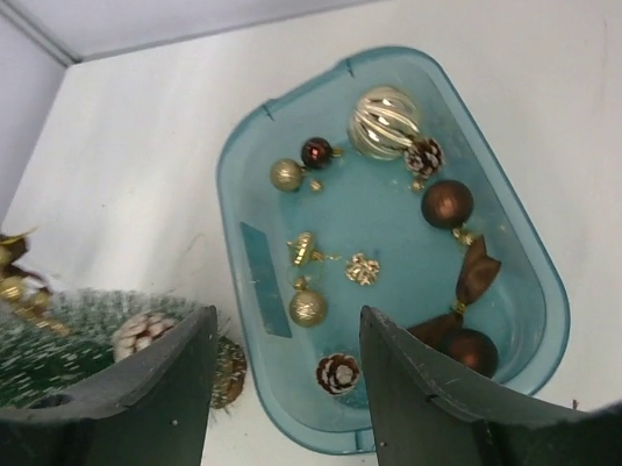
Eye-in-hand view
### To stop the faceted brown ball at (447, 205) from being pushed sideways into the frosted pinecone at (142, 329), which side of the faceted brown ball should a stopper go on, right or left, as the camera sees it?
left

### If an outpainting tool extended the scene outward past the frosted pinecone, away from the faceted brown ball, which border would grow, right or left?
left

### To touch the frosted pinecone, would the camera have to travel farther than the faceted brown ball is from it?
no

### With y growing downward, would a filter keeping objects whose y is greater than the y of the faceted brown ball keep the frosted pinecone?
yes

